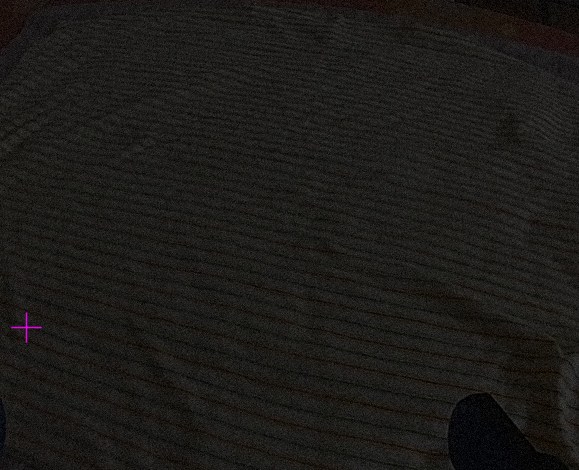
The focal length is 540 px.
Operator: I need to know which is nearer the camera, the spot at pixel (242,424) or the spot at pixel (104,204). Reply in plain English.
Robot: The spot at pixel (242,424) is the nearer one.
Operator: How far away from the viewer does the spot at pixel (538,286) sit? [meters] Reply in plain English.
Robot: Its depth is about 0.312 metres.
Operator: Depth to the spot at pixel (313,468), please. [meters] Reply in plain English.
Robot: It's about 0.239 metres away.
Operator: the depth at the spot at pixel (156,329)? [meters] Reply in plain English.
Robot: The depth is 0.285 metres.
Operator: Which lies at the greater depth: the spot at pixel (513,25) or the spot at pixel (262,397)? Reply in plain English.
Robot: It would be the spot at pixel (513,25).
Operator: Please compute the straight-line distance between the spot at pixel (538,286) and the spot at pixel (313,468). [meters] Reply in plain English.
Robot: They're about 0.180 metres apart.
